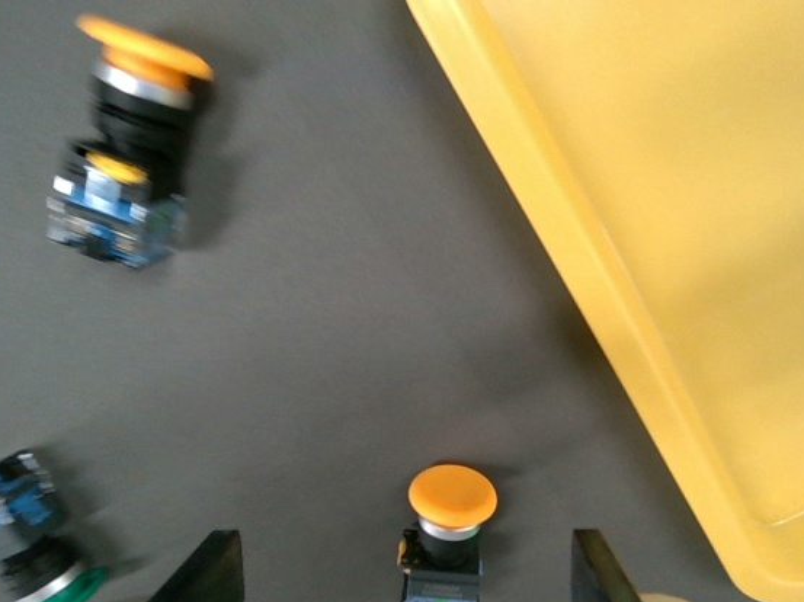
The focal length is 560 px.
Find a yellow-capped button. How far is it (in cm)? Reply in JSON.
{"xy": [153, 58], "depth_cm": 18.3}
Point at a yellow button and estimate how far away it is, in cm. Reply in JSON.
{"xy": [449, 495], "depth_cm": 24.9}
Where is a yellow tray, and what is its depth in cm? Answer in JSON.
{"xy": [692, 151], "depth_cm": 21.6}
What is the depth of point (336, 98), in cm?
21.3
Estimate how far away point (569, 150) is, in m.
0.215
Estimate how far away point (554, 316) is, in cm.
24.2
